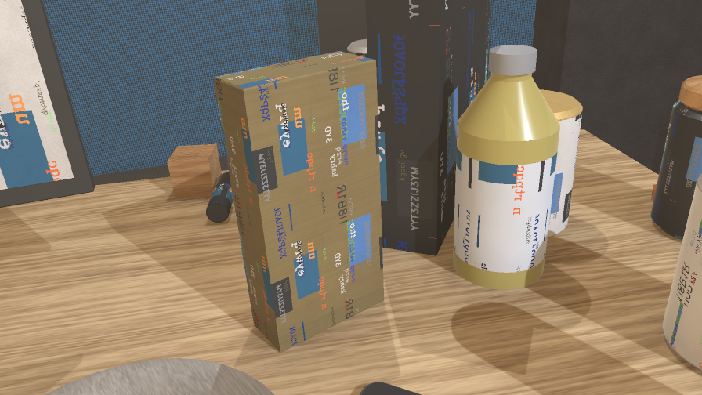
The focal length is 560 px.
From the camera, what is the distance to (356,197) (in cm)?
35.7

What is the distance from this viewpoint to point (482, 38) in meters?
0.531

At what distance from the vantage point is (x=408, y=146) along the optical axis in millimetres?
422

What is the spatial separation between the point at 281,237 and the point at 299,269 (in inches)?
1.13

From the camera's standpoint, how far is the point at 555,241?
1.528 ft

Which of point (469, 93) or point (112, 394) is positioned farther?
point (469, 93)

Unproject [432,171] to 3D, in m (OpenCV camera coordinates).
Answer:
(0.061, -0.020, 0.423)

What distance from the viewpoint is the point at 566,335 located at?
36.4 cm

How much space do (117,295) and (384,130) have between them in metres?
0.239

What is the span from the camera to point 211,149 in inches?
23.01

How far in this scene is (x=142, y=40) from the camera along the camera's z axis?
106.66 inches

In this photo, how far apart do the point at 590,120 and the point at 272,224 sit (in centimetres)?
140.7

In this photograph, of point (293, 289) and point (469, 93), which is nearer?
point (293, 289)

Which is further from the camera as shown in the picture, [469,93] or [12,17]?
[469,93]

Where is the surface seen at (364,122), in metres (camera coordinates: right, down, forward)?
(0.008, -0.045, 0.340)

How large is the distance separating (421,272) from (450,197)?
8.0 centimetres

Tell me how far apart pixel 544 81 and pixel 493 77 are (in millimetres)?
1279

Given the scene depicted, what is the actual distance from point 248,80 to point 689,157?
13.27 inches

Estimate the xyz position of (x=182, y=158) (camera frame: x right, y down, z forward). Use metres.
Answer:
(-0.169, -0.039, 0.565)

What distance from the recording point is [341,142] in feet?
1.097

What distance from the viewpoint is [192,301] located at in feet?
1.374
